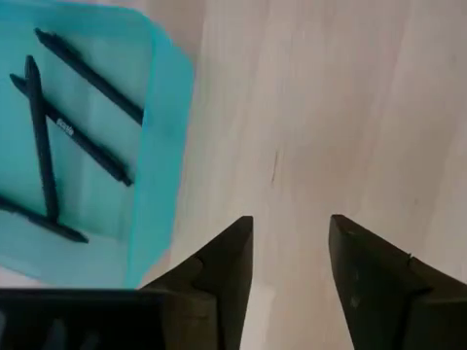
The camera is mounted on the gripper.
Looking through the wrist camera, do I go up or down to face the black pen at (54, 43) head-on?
The gripper should go up.
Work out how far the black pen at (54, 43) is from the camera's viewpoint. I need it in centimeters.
I'd say 25.5 cm.
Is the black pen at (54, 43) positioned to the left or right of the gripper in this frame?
Easy: left.
